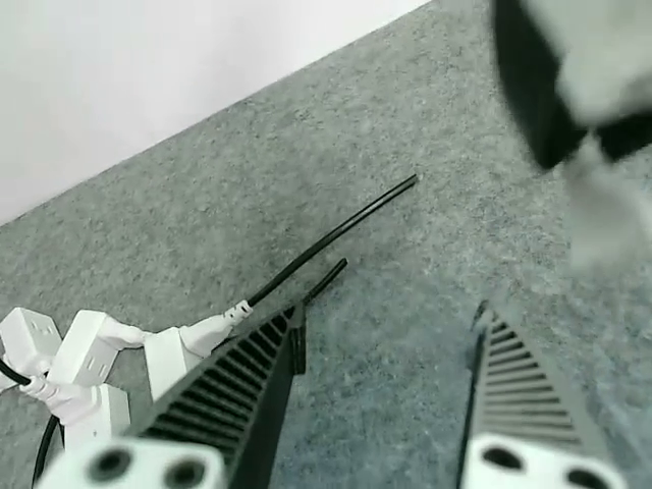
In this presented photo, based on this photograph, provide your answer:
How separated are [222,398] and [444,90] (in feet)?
0.967

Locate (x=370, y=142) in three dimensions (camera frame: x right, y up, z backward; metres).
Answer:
(0.033, 0.074, -0.325)

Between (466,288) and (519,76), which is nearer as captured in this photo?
(519,76)

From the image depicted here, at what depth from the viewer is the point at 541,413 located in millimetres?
85

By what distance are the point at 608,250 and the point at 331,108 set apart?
0.922 ft

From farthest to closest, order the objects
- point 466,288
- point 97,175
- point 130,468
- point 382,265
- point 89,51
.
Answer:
point 97,175 → point 89,51 → point 382,265 → point 466,288 → point 130,468

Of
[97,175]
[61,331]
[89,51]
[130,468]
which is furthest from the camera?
[97,175]

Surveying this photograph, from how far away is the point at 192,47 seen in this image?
1.278 ft

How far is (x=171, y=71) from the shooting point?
1.311 ft

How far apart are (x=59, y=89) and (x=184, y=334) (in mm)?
271

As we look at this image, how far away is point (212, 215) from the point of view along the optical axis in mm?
343

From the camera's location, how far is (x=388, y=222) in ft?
0.905

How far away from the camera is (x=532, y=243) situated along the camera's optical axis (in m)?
0.233

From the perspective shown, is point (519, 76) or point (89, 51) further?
point (89, 51)

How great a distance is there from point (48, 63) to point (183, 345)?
280 mm

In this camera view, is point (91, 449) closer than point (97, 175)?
Yes

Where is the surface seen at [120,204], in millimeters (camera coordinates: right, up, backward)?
(-176, 37, -401)

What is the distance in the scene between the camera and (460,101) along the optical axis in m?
0.314

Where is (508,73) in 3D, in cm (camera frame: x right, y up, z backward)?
(3.6, 3.4, -9.0)

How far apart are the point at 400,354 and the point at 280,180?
0.166 meters

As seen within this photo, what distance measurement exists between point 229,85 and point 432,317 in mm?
298

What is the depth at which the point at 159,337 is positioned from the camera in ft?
0.807

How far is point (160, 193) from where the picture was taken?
38.8 cm
